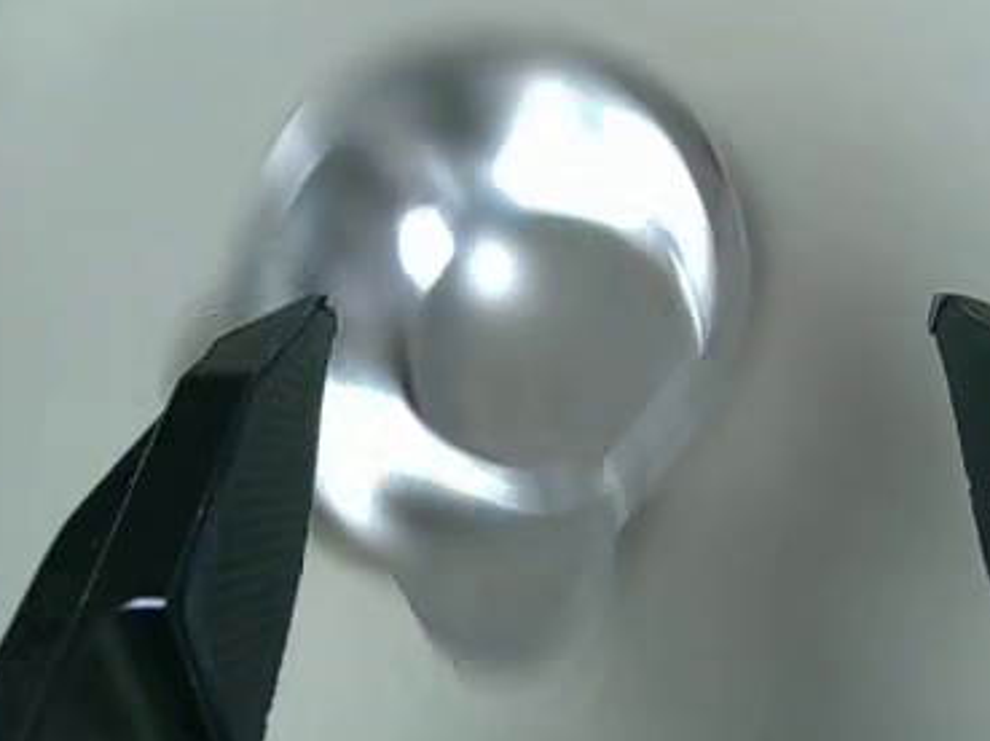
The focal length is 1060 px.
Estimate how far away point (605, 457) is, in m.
0.210
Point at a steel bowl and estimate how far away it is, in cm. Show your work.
Position in the image: (511, 213)
Edges: (338, 531), (622, 65)
Span in the image = √((622 - 338)² + (531 - 65)²) = 546 px
Actual span ≈ 12.4 cm
Depth = focal length × actual span / span in the image = 1060 × 12.4 / 546 = 24.1 cm
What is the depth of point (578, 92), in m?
0.238
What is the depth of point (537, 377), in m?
0.228
